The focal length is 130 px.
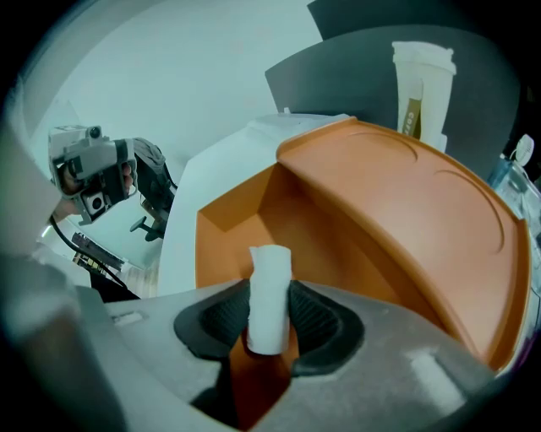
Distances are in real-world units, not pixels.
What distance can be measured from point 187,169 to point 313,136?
67.9cm

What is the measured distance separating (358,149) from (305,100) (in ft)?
1.518

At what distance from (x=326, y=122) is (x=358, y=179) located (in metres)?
0.223

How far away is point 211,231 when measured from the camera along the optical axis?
0.157 meters

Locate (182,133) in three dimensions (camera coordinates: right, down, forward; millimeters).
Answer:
(-931, -841, 1037)

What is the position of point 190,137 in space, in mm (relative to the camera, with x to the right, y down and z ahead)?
(-860, -813, 1103)

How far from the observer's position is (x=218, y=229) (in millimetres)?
171

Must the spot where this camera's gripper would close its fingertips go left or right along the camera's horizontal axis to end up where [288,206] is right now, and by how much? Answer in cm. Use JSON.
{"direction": "right", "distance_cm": 3.0}

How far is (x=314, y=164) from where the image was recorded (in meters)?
0.116

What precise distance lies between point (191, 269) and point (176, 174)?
156.0 centimetres

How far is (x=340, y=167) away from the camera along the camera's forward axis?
0.104m

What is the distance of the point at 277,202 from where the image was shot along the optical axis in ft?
0.594

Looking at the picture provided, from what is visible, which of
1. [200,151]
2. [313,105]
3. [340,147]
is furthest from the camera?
[200,151]

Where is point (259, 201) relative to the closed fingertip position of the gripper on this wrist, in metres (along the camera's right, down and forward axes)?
(-0.010, -0.071, 0.065)

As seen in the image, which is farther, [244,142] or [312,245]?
[244,142]

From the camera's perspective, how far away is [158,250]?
1480 mm

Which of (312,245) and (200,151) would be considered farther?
(200,151)

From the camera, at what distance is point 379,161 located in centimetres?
9.3

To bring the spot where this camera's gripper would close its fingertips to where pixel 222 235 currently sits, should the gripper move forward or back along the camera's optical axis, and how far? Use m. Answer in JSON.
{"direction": "forward", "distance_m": 0.066}

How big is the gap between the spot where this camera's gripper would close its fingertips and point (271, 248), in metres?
0.024

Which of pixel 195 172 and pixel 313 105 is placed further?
pixel 195 172

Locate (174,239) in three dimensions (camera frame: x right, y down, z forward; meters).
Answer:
(-0.206, 0.053, 0.230)

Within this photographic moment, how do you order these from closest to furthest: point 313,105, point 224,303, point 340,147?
point 224,303, point 340,147, point 313,105

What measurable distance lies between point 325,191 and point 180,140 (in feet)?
5.234

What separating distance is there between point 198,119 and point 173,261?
4.832 ft

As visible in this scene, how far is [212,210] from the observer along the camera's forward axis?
0.510ft

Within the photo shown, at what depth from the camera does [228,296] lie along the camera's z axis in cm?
6.8
